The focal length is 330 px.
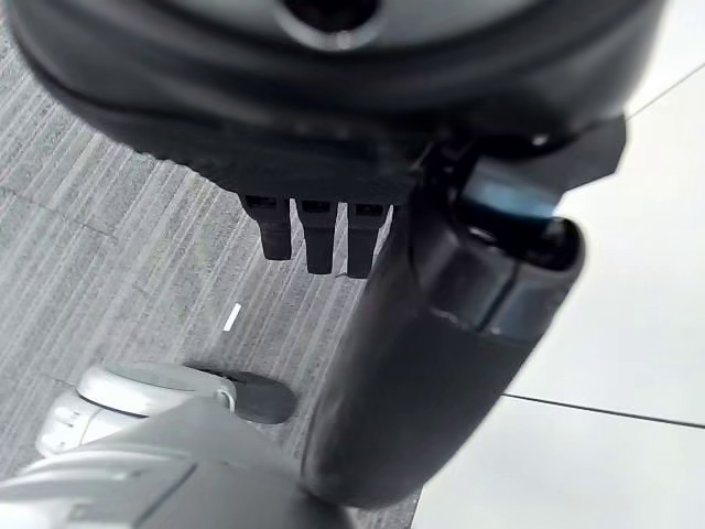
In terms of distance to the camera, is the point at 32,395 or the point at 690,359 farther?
the point at 32,395

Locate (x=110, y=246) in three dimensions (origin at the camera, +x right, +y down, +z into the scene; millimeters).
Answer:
(-444, -52, 579)

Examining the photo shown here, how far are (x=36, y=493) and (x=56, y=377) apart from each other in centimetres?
57.2

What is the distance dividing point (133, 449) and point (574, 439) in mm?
382

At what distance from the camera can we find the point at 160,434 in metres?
0.167

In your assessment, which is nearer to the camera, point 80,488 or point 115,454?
point 80,488

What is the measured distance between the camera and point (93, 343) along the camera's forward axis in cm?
54.1

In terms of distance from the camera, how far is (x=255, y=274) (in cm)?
61.0

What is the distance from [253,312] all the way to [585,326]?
0.500 m

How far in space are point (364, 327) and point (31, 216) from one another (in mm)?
769

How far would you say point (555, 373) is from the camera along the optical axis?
1.322 feet

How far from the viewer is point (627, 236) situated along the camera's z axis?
0.381 m

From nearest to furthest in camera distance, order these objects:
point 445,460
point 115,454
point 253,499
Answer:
point 445,460, point 253,499, point 115,454

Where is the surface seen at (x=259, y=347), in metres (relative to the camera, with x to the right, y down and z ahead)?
(-0.189, 0.124, 0.583)

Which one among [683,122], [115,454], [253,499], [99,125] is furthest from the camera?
[683,122]

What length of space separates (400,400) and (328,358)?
556mm

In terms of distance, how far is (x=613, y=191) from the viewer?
0.435m

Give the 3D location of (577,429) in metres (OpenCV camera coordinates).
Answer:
(0.216, 0.157, 0.344)

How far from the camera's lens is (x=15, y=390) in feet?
1.663

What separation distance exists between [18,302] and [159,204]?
0.868 feet

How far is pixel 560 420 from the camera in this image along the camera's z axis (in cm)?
37.0

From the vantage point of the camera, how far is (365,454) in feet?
0.239
